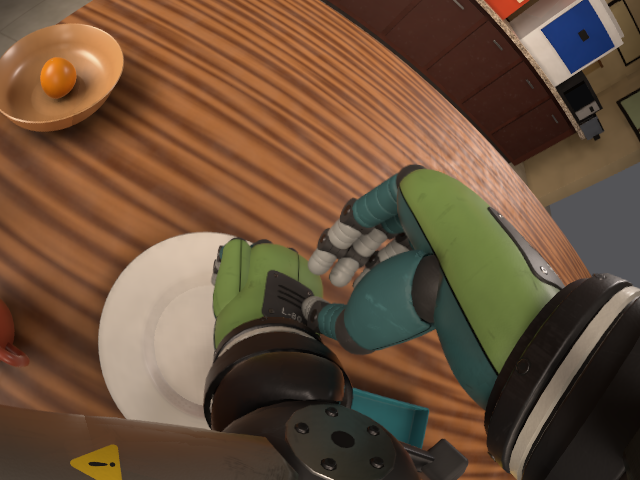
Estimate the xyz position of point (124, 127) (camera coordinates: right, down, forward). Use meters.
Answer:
(-0.278, -0.160, 0.391)

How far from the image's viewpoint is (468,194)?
109 millimetres

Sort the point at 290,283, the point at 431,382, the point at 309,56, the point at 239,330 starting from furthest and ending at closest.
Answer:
1. the point at 309,56
2. the point at 431,382
3. the point at 290,283
4. the point at 239,330

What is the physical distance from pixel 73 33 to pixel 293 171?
436mm

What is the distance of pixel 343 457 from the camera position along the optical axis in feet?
0.223

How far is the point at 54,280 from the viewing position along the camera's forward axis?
28.8 centimetres

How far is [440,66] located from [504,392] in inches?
124.32

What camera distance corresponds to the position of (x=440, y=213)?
10.2 cm

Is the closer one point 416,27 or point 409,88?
point 409,88

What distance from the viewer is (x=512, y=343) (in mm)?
64

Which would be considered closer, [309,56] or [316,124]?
[316,124]

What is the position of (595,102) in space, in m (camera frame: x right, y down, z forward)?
(2.636, -1.316, 2.161)

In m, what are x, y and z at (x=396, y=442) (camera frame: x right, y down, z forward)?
(0.022, 0.059, 0.081)

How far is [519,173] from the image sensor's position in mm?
3429

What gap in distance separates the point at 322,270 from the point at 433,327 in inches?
4.06

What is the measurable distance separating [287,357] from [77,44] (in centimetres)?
55.3

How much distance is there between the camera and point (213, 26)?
545 millimetres

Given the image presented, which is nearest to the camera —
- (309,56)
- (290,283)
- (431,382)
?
(290,283)

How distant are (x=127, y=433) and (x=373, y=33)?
314.8 centimetres

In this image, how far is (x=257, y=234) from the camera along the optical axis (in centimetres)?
45.5

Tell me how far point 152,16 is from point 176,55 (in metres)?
0.128

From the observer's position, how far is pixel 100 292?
0.316 meters
